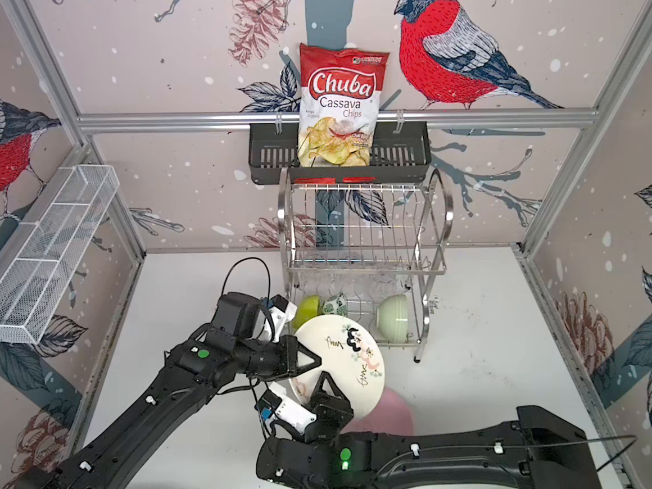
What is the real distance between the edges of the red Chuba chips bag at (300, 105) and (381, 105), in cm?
17.1
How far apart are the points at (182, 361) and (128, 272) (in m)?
0.80
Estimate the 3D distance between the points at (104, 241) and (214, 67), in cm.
54.2
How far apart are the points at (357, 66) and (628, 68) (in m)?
0.57
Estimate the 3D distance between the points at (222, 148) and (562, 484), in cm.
95.0
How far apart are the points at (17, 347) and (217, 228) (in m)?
0.60
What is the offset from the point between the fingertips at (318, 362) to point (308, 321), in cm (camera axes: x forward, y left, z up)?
-0.1, 2.0, 7.5
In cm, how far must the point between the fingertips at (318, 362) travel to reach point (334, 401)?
10.8
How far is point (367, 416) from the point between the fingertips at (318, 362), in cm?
12.9
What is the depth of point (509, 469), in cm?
43.3
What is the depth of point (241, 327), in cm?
62.6
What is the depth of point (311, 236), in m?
1.26
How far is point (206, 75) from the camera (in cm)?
89.9
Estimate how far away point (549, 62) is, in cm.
88.4
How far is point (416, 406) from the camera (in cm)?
92.8
